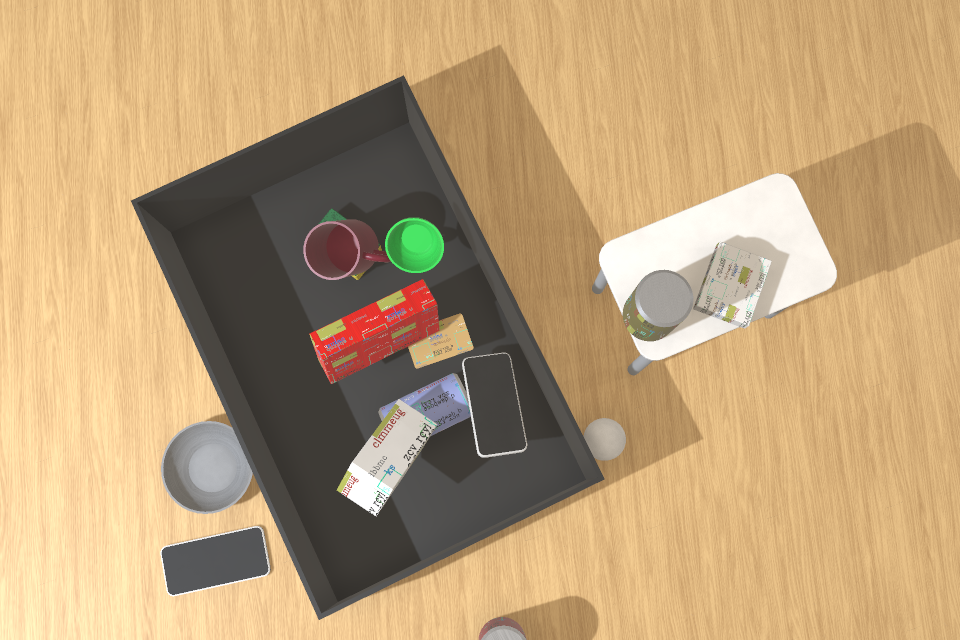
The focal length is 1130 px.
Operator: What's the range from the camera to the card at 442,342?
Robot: 5.2 ft
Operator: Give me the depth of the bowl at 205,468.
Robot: 5.3 ft
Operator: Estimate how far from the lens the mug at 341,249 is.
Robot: 5.3 ft
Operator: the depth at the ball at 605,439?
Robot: 5.1 ft
